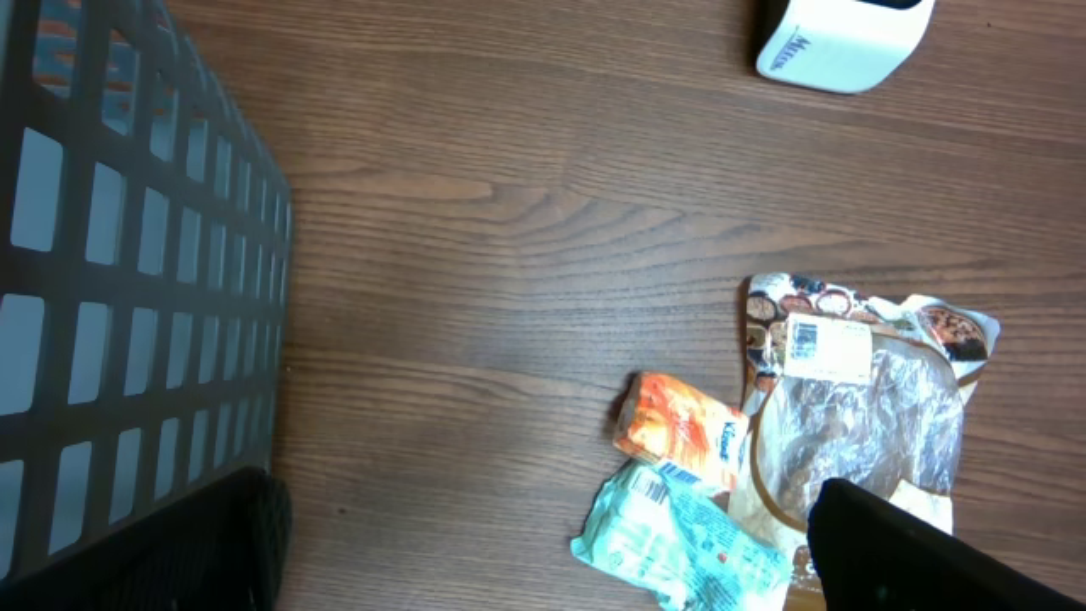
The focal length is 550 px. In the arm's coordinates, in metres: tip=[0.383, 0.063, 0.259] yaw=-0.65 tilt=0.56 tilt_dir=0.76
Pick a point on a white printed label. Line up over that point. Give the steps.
White printed label: pixel (832, 348)
Where the gripper would land: (503, 397)
Offset right in the picture ~ 0.203 m
Offset up in the picture ~ 0.032 m
Picture right, in the arm's axes = (cos(yaw), sin(yaw)) = (cos(-0.65), sin(-0.65)) = (0.796, -0.605)
Picture up, in the arm's axes = (-sin(yaw), cos(yaw)) = (0.605, 0.796)
Move = offset right * picture right + offset up * picture up = 0.203 * (0.796, -0.605) + 0.032 * (0.605, 0.796) = (0.181, -0.097) m
Goal = tip + move = (0.383, 0.063) + (0.181, -0.097) = (0.564, -0.034) m
Distance to move = sqrt(0.181**2 + (-0.097)**2) = 0.205 m
Lined up before moving (within 0.02 m)? 0.205 >= 0.02, so no
